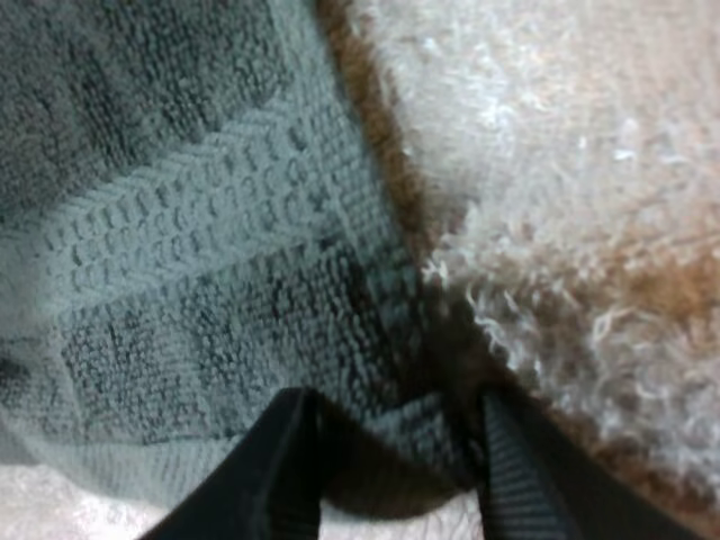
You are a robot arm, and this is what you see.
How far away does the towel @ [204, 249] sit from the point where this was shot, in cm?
Roughly 13.5 centimetres.

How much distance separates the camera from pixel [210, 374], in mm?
Roughly 143 millimetres.

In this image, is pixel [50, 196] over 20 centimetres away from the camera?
No.

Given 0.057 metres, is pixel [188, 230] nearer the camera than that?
No.

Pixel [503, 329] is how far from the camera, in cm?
Roughly 11.6 centimetres.

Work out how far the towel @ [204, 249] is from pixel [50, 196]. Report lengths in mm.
Roughly 49 millimetres.

